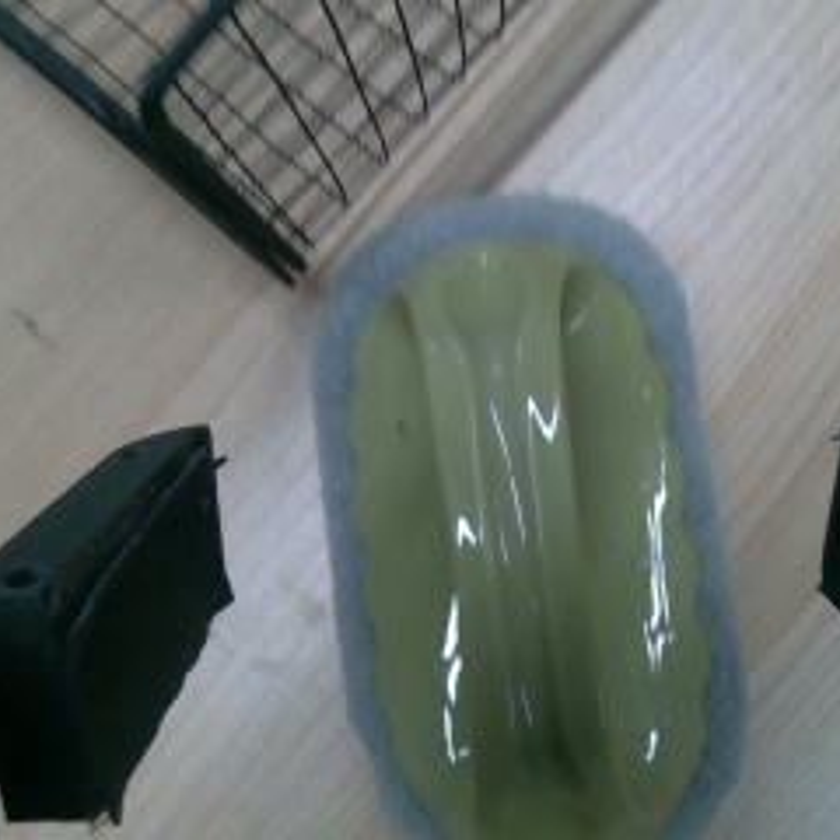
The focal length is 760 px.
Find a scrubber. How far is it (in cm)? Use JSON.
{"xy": [533, 610], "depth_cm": 12.9}
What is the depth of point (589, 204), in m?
0.18
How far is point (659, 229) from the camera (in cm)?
17.8
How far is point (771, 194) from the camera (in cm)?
17.5
